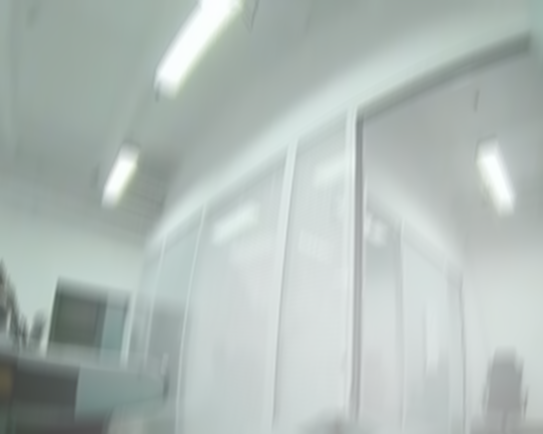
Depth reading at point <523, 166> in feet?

7.7

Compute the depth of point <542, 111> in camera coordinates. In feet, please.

5.8

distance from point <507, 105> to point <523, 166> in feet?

2.9

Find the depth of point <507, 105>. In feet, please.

6.4

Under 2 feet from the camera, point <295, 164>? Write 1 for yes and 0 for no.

0

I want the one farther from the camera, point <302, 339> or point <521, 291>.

point <521, 291>

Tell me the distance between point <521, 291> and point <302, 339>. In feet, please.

11.0

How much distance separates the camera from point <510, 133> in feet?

7.0

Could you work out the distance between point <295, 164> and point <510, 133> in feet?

7.7

